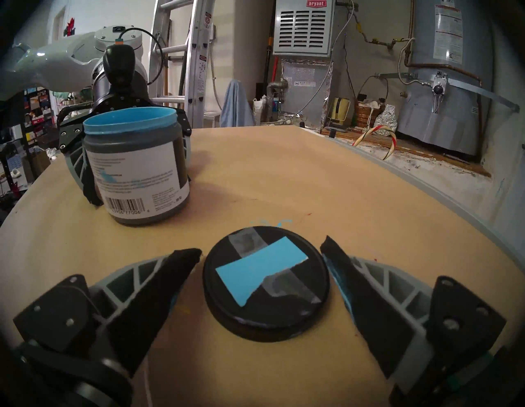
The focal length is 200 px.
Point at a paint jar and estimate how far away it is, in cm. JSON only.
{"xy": [134, 146], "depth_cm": 11.7}
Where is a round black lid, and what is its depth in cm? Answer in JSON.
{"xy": [287, 303], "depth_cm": 9.5}
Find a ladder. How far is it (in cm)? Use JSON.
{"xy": [197, 40], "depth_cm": 99.1}
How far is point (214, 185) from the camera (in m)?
0.213
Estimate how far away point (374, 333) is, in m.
0.069
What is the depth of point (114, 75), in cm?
17.2
